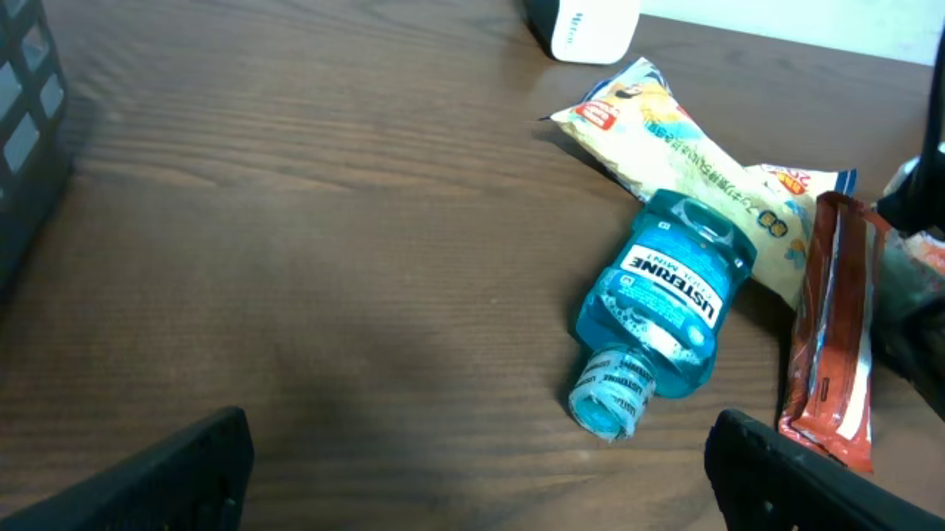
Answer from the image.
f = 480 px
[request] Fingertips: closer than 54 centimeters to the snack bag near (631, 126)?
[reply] Yes
